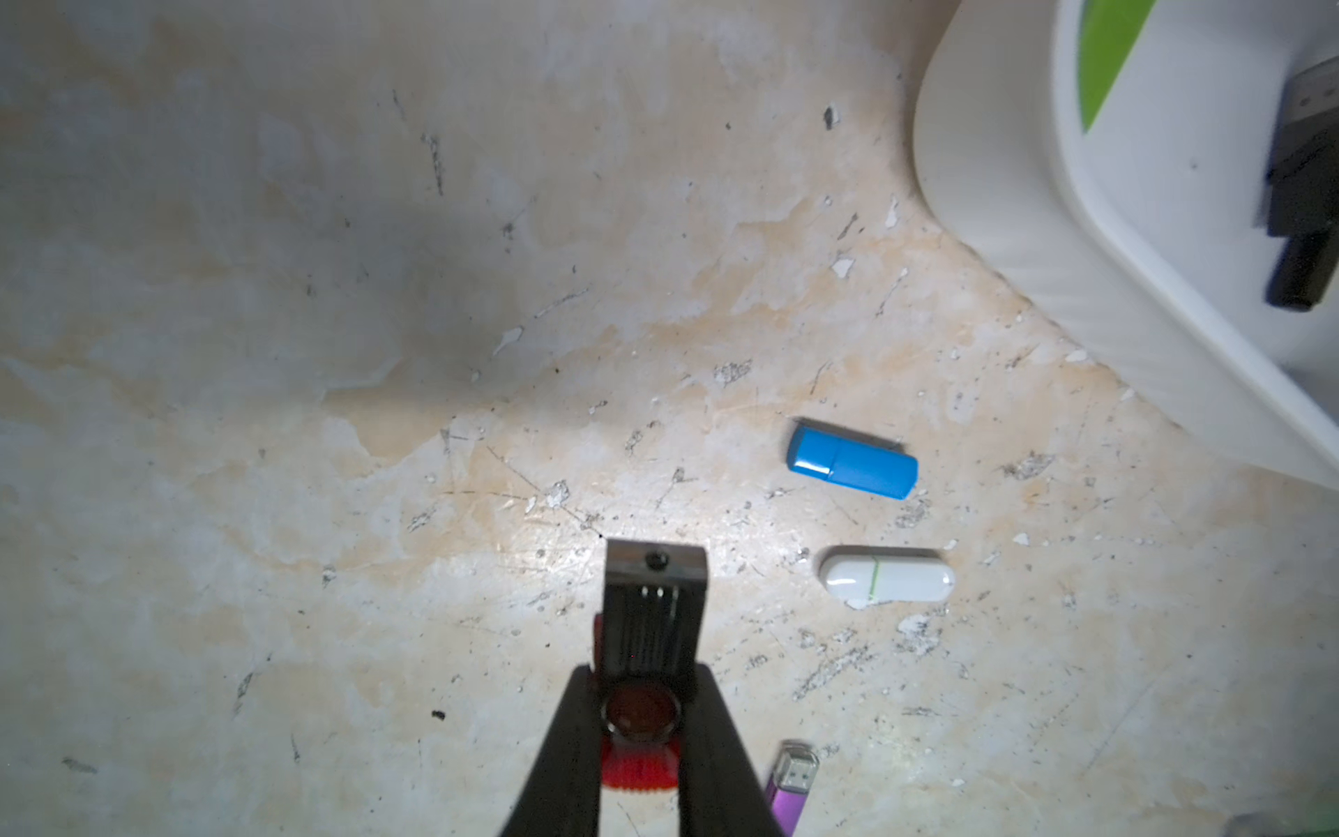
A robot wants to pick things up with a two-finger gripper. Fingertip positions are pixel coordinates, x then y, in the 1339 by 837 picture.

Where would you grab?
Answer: [[832, 510], [867, 411]]

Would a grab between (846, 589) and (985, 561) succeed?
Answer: No

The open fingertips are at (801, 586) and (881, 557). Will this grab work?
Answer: No

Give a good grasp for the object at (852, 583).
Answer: [[872, 610], [876, 536]]

